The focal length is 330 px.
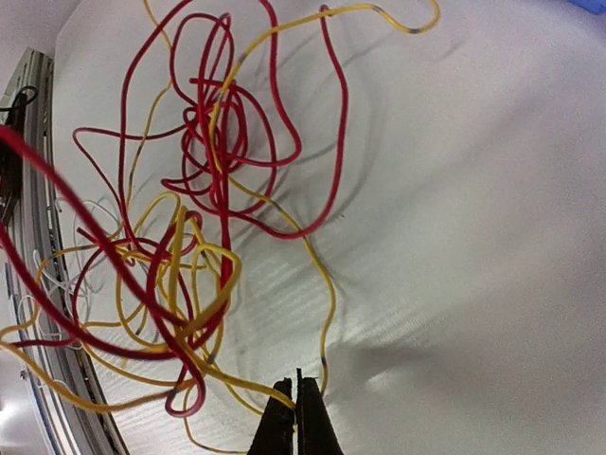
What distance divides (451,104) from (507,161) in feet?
0.088

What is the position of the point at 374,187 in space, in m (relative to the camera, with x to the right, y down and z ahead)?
(0.026, -0.014, 0.106)

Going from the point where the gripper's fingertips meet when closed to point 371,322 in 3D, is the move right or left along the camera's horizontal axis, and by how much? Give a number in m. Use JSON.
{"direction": "right", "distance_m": 0.025}

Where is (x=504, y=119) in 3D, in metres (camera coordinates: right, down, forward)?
(0.068, -0.035, 0.087)

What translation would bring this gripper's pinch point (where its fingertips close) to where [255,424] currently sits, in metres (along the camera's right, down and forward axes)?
(-0.016, 0.028, 0.023)

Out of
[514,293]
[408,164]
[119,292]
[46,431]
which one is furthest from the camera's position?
[46,431]

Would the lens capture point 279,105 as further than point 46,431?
No

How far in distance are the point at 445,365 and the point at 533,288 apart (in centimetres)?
3.6

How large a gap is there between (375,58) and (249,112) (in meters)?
0.058

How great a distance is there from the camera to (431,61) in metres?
0.101

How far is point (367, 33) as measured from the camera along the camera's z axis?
0.113 metres

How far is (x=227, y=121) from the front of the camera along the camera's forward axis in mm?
138

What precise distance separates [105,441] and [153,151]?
20.0cm

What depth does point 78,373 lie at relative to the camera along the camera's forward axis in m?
0.185

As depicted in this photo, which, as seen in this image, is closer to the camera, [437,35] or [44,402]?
[437,35]

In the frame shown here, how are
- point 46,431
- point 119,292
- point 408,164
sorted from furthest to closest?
point 46,431 → point 119,292 → point 408,164

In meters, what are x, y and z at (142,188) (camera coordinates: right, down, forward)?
(-0.085, -0.022, 0.165)

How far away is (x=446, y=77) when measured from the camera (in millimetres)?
98

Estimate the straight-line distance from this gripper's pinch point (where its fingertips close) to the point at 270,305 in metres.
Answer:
0.036

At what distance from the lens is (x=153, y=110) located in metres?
0.171

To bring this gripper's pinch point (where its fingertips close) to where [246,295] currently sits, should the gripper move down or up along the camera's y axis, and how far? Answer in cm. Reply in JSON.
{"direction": "up", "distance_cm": 2.6}

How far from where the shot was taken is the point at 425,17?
102mm

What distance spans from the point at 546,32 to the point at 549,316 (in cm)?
9.9

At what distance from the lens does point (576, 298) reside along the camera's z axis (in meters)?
0.071

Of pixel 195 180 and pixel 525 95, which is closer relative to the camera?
pixel 525 95

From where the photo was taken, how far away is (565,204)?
0.249 ft

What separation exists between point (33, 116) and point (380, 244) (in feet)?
1.394
